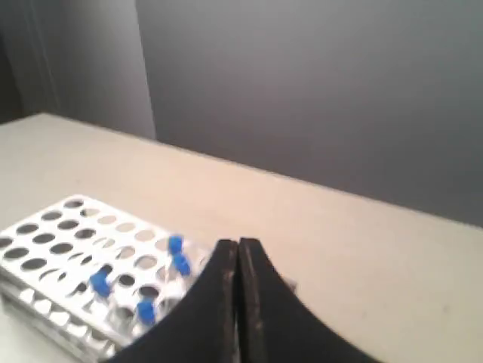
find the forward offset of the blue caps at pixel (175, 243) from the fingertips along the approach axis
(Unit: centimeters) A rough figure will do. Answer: 14 centimeters
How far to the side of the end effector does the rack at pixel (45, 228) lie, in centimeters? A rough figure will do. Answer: left 19 centimeters
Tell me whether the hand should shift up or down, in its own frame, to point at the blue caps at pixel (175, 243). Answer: down
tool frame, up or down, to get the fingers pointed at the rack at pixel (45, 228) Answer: down
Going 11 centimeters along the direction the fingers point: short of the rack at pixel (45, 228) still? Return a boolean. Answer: true
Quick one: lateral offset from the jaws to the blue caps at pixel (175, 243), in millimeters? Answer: left 47 millimeters
